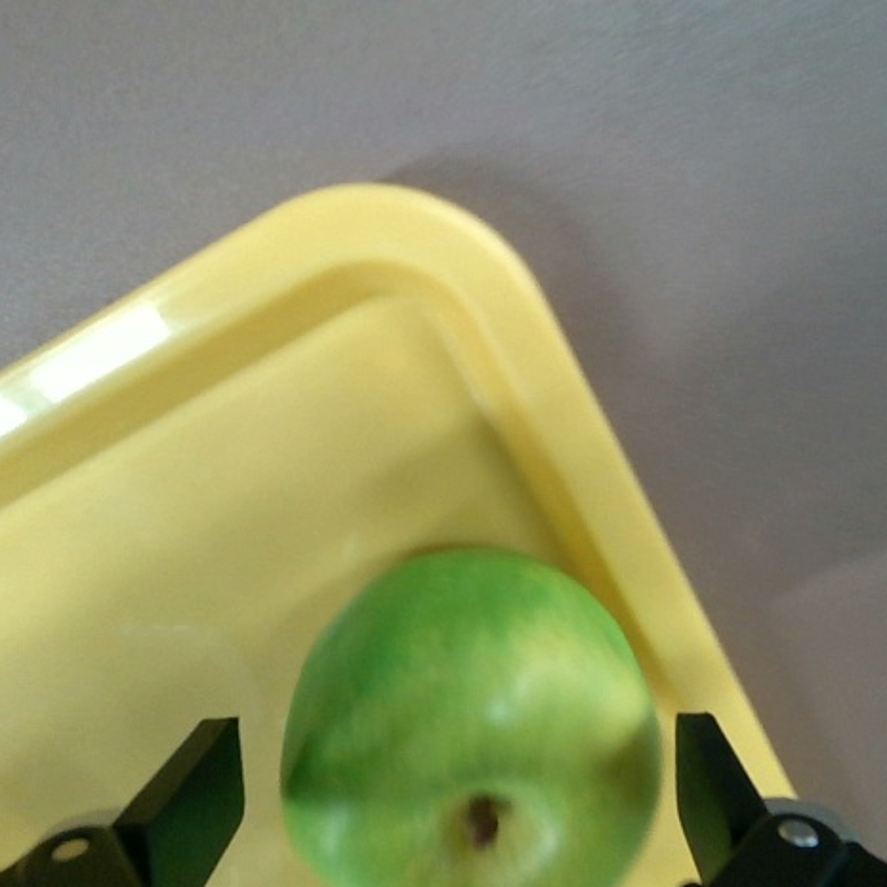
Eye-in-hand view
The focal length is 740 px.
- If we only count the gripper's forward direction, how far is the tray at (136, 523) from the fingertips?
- 2.6 cm
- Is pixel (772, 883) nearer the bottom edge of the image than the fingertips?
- yes
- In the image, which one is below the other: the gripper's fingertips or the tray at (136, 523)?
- the gripper's fingertips
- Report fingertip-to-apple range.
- 3.3 cm
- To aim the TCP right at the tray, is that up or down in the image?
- up
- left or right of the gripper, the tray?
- left
